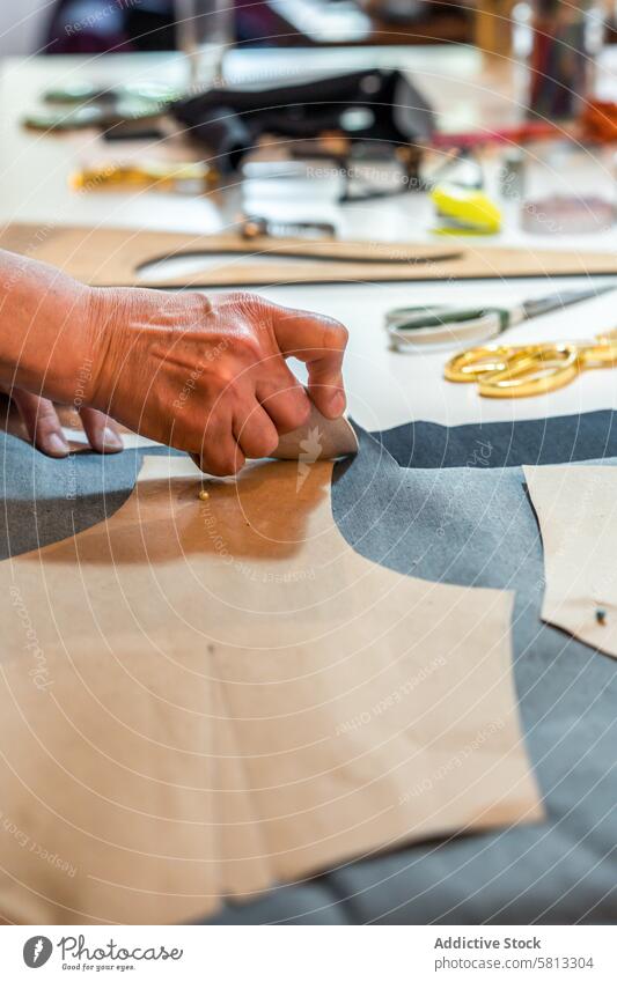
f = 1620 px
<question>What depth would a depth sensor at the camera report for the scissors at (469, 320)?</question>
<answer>1.283 m</answer>
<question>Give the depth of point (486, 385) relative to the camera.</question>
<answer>1.188 m</answer>
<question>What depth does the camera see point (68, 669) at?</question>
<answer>0.935 m</answer>
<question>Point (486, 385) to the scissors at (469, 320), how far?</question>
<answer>0.112 m</answer>
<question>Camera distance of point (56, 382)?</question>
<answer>1.062 m</answer>
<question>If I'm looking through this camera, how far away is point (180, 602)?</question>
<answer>0.974 m</answer>
